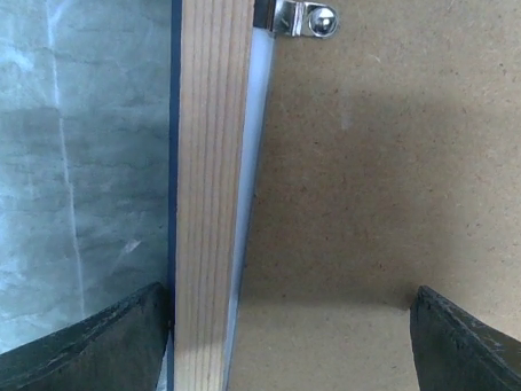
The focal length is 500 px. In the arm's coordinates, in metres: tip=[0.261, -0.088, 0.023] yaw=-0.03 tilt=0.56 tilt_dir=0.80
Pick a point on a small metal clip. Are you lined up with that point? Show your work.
Small metal clip: at (292, 18)
Going straight down, the gripper lands at: (276, 272)
Error right in the picture ≈ 0.005 m
Error up in the picture ≈ 0.075 m
Picture right, in the arm's axes = (cos(yaw), sin(yaw)) = (cos(-0.03), sin(-0.03)) = (1.000, -0.030)
Picture up, in the arm's axes = (-sin(yaw), cos(yaw)) = (0.030, 1.000)
Move = error right · picture right + error up · picture up = 0.005 · (1.000, -0.030) + 0.075 · (0.030, 1.000) = (0.007, 0.075) m
Goal = tip + move = (0.261, -0.088) + (0.007, 0.075) = (0.268, -0.013) m
Distance to move = √(0.007² + 0.075²) = 0.075 m
Lined up (within 0.02 m)? 0.075 ≥ 0.02, so no
